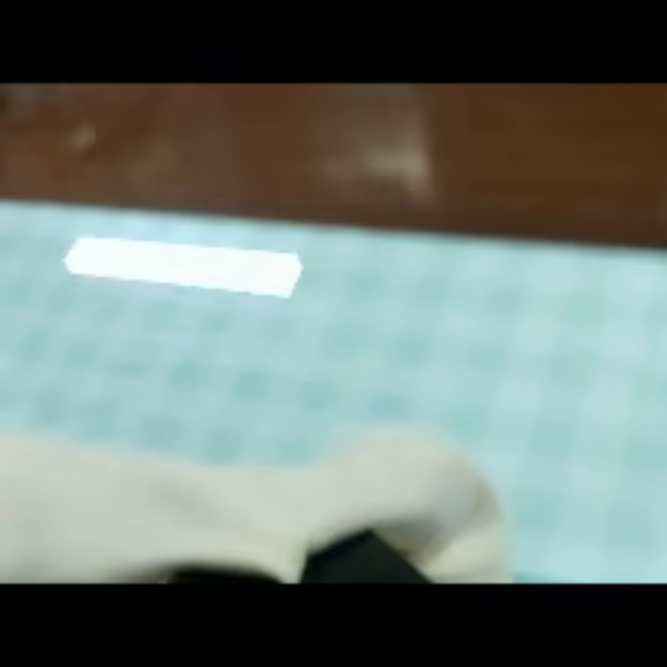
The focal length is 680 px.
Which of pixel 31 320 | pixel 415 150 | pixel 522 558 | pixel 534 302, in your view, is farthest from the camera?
pixel 415 150

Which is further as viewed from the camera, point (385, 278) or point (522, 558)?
point (385, 278)

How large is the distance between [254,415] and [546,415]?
0.284 metres

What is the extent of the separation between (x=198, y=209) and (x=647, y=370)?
0.720 m

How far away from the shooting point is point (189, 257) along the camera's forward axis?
849mm

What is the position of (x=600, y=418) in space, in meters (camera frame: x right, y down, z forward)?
(0.277, 0.042, 0.611)

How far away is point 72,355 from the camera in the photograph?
819mm

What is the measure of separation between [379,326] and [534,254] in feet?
0.593

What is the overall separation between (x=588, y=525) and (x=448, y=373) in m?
0.191

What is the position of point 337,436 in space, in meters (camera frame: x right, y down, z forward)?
(0.048, 0.064, 0.672)

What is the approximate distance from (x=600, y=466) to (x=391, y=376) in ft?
0.684

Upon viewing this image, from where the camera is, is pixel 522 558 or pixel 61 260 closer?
pixel 522 558

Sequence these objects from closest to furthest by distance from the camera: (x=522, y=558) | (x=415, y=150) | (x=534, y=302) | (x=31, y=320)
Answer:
(x=522, y=558), (x=534, y=302), (x=31, y=320), (x=415, y=150)

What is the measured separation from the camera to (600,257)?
2.306 ft

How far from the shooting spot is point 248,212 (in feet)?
3.505

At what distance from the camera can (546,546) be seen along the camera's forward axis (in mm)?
564

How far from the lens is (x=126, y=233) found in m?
0.900

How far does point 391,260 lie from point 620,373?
268 mm

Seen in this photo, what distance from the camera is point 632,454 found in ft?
1.920

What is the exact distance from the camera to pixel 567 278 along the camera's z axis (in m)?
0.701

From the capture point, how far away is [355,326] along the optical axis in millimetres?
734

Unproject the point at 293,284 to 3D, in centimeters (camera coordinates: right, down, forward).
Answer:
(0.5, -10.0, 78.5)

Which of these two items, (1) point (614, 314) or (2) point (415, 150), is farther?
(2) point (415, 150)
